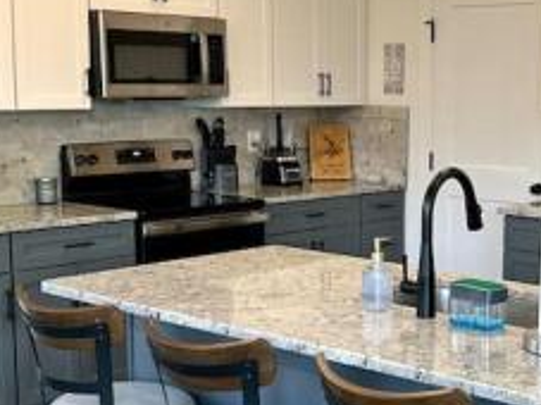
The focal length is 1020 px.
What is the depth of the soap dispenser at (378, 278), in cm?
269.9
